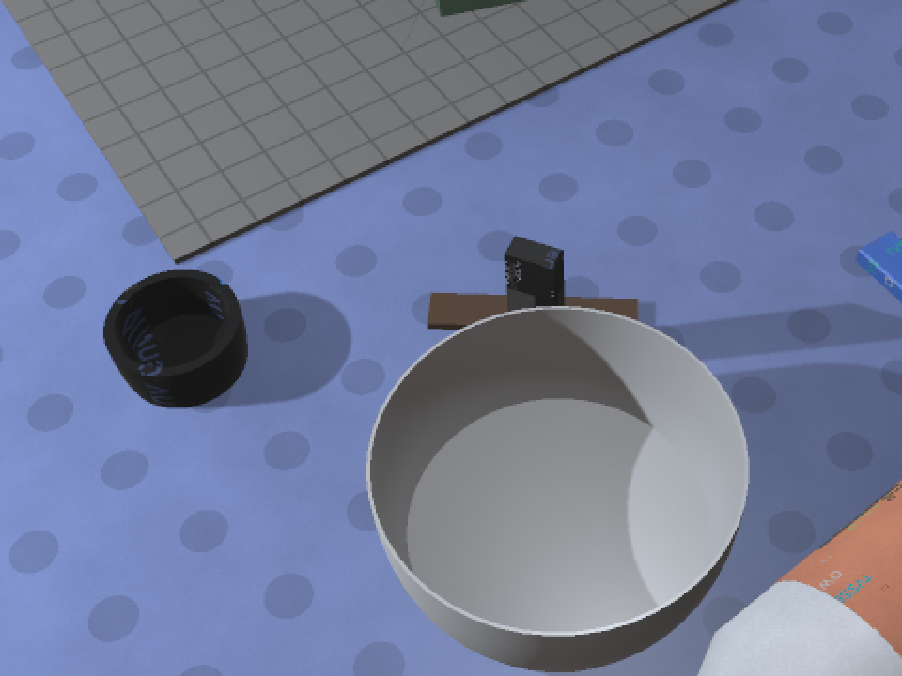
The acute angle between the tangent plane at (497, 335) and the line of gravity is 2°.
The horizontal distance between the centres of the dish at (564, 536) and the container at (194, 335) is 14.4 cm.
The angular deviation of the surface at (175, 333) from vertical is 90°.
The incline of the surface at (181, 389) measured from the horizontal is 87°.
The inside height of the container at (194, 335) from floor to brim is 1.9 cm.
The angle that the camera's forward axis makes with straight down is 37°.
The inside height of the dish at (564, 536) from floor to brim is 4.0 cm.
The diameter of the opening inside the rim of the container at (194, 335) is 3.8 cm.
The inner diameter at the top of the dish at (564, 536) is 10.6 cm.
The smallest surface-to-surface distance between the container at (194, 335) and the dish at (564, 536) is 6.9 cm.
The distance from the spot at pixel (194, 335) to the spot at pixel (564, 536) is 15.0 cm.
